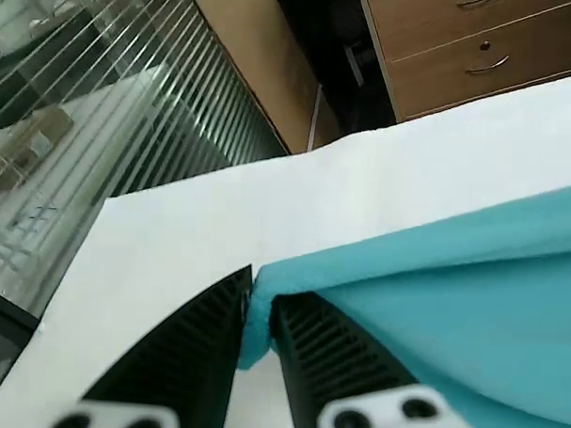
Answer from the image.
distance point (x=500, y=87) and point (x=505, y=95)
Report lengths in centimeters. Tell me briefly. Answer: Roughly 90.3 cm.
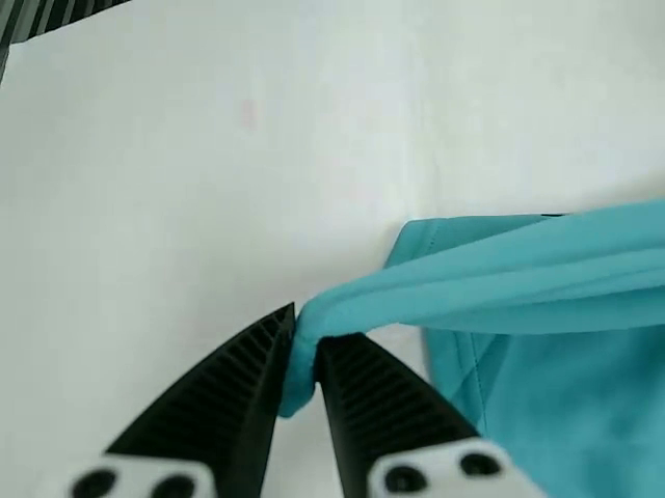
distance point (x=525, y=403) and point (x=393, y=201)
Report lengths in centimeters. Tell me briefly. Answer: Roughly 11.8 cm.
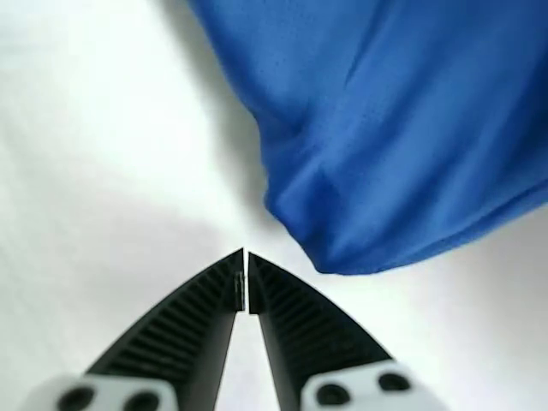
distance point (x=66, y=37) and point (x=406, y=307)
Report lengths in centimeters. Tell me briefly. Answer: Roughly 16.2 cm.
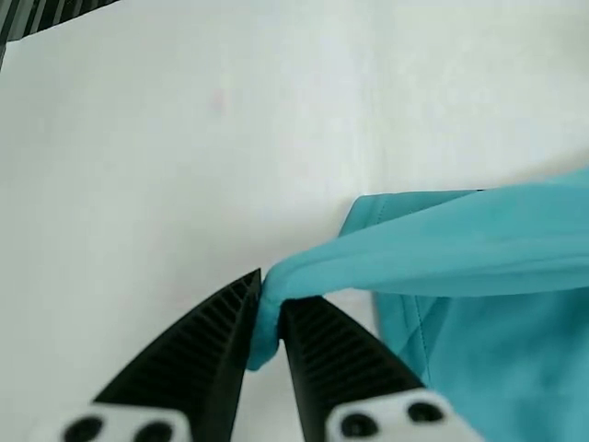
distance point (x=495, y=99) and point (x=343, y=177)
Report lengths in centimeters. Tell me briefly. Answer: Roughly 9.8 cm.
